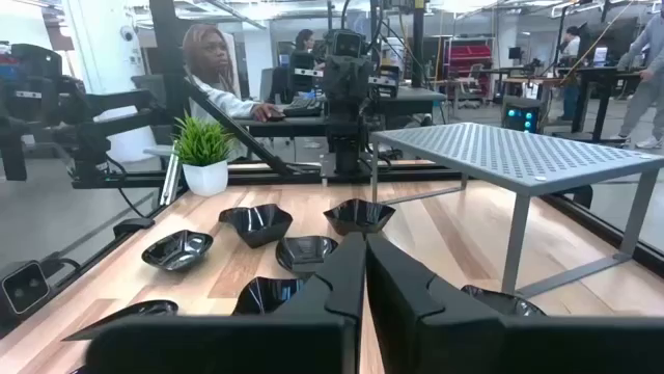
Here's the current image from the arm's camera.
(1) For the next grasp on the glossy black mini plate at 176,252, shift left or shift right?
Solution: Pretty sure it's left.
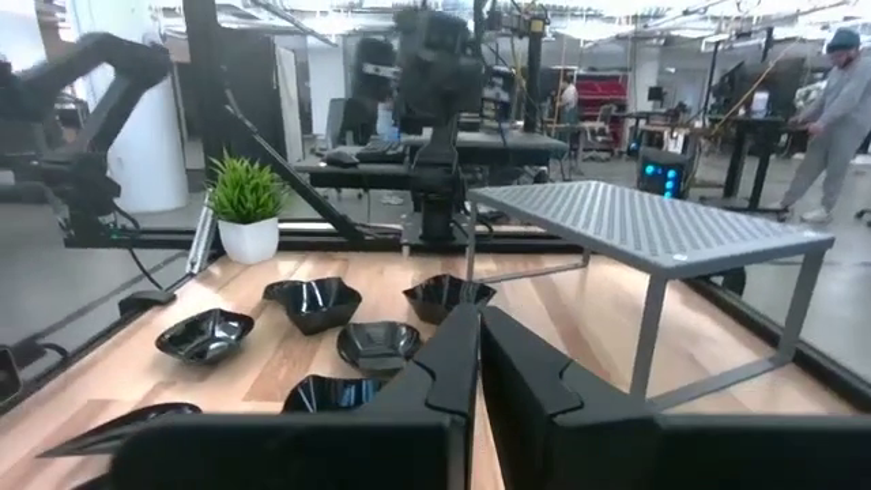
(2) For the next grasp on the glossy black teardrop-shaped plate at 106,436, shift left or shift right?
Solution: Pretty sure it's left.
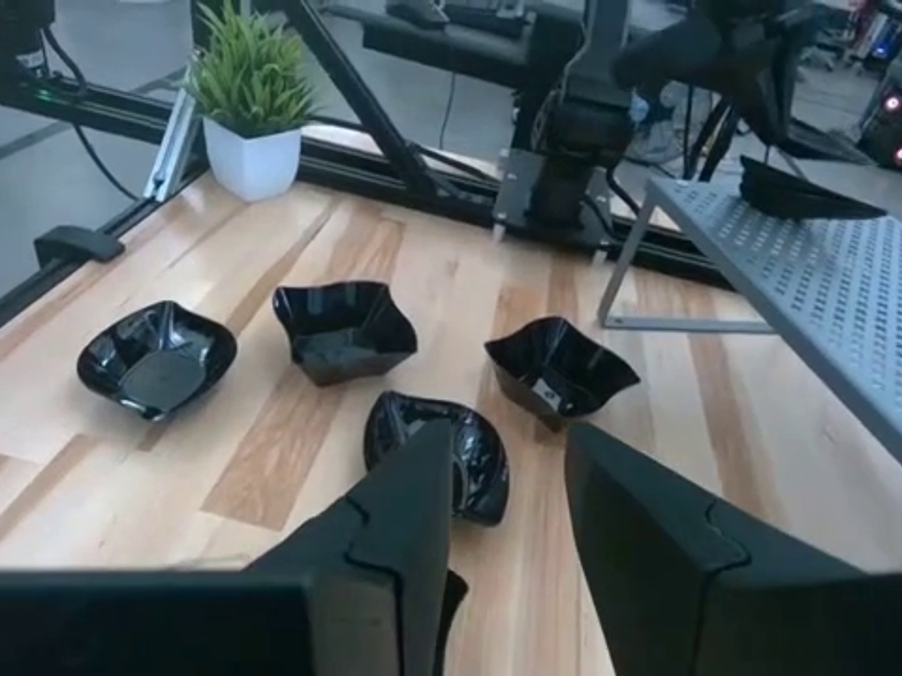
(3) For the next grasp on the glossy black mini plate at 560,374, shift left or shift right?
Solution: Pretty sure it's right.
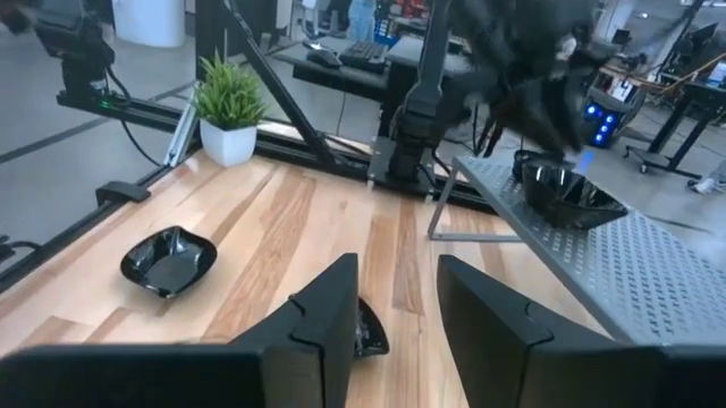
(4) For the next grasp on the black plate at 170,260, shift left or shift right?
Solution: Pretty sure it's left.
